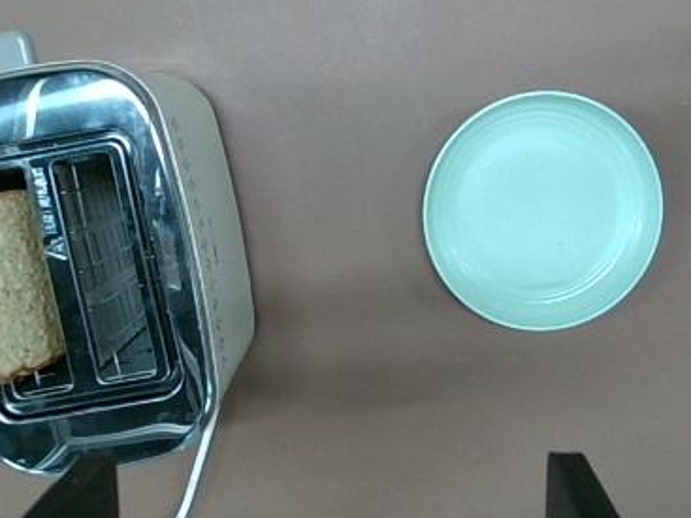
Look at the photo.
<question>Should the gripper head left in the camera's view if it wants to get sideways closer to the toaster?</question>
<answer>yes</answer>
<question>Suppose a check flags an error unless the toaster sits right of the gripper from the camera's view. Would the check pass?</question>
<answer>no</answer>
